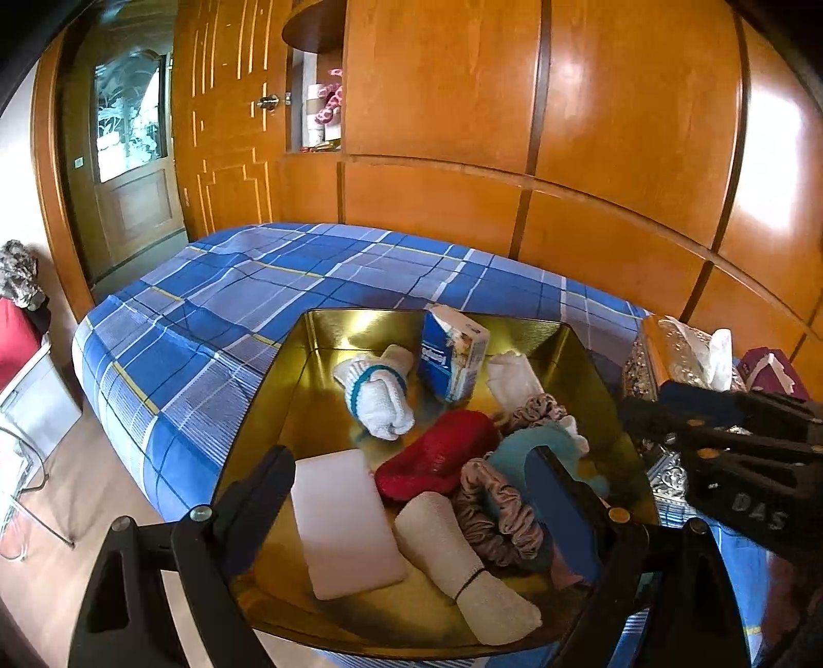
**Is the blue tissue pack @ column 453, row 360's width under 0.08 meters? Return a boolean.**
true

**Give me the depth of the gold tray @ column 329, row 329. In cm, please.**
31.6 centimeters

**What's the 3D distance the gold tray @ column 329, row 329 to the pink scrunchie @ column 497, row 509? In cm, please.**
23.3 centimeters

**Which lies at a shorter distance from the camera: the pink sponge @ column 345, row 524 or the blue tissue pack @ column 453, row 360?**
the pink sponge

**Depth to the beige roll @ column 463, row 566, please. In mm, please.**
141 millimeters

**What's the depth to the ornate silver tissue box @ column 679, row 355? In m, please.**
0.193 meters

